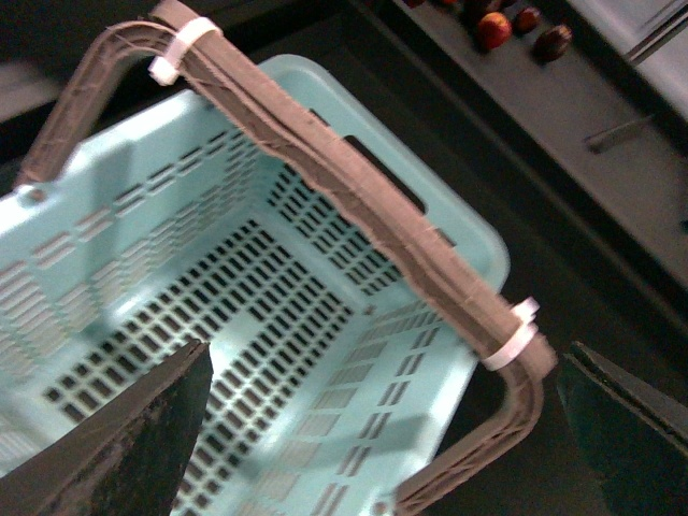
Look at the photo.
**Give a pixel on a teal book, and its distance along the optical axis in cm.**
I can't find the teal book in this picture.

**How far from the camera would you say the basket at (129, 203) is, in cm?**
Around 31.0 cm.

